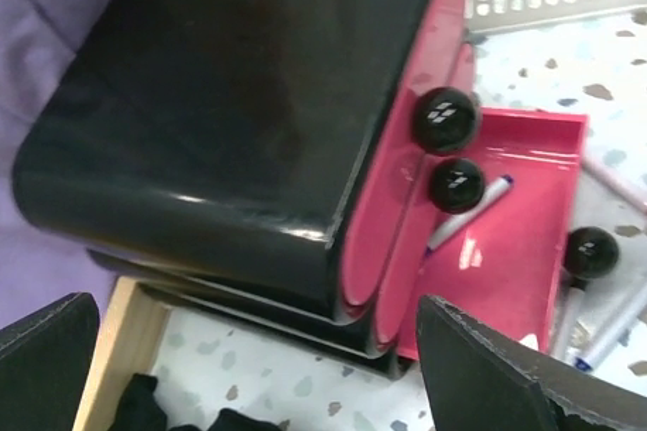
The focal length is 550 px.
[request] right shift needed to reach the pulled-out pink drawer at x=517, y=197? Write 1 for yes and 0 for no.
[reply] 1
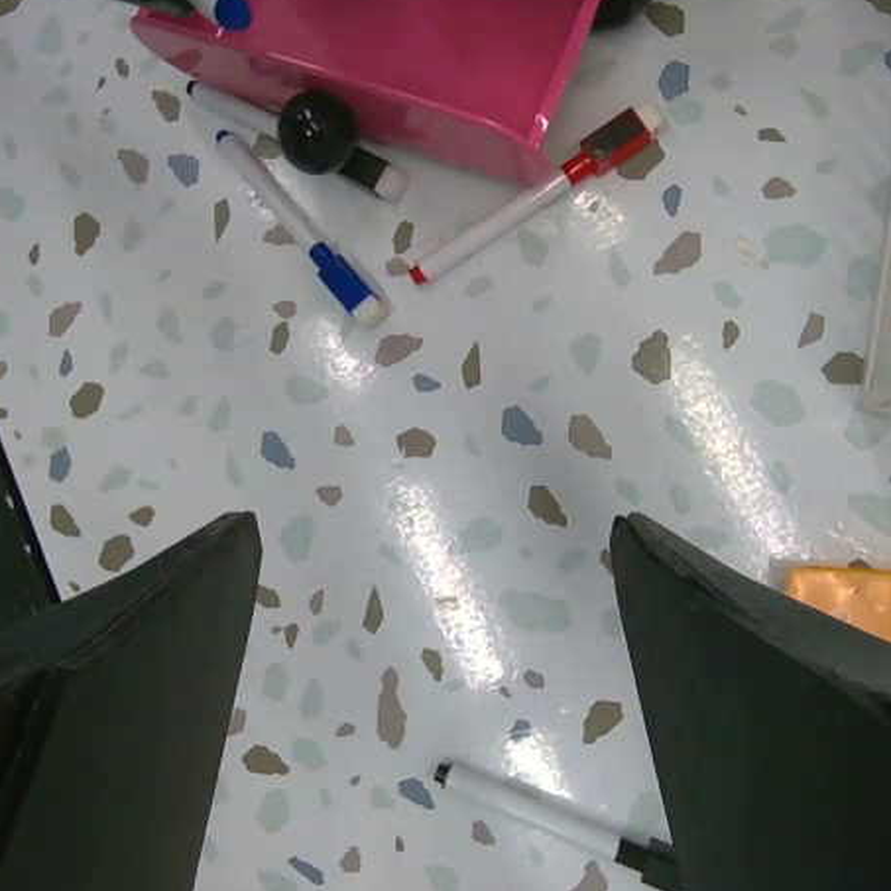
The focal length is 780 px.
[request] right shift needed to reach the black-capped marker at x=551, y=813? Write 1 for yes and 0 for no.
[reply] 1
